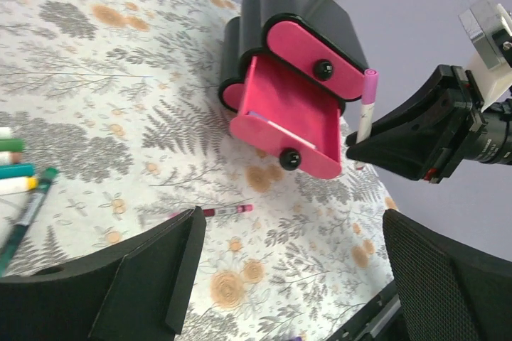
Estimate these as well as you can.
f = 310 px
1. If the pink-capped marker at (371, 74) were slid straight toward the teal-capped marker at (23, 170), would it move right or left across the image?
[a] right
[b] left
[b] left
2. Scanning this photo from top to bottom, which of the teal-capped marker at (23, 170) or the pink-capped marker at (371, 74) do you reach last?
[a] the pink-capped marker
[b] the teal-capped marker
[b] the teal-capped marker
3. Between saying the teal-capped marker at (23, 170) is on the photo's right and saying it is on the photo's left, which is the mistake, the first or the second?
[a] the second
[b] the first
[b] the first
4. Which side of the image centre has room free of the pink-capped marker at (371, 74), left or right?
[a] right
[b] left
[b] left
